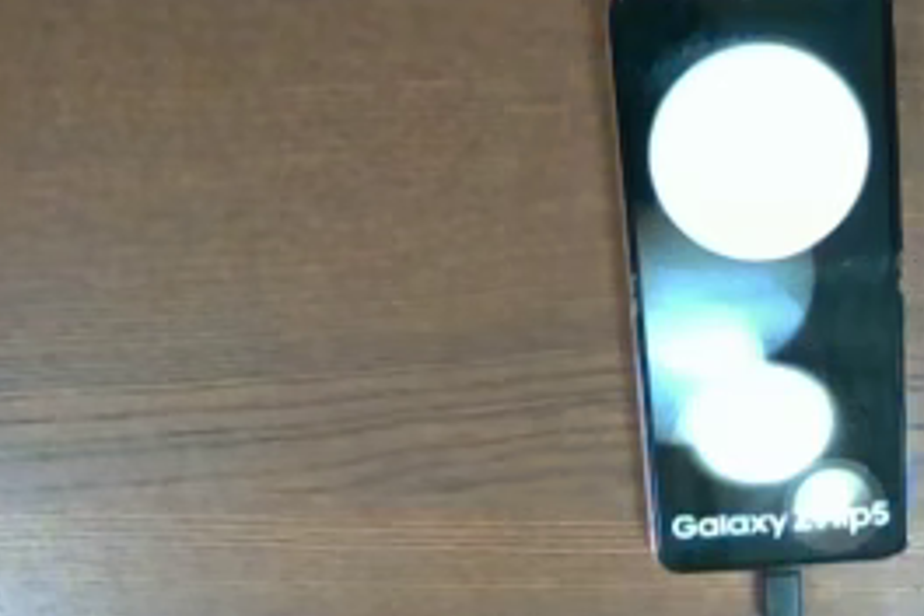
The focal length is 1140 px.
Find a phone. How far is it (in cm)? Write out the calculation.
Position in the image: (750, 47)
Edge pixels: (627, 274), (902, 252)
Size in the image = √((902 - 627)² + (274 - 252)²) = 276 px
Real size ≈ 7.2 cm
Depth = focal length · real size / size in the image = 1140 · 7.2 / 276 = 29.7 cm
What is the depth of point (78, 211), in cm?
31.8
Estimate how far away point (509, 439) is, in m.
0.323
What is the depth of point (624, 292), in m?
0.312
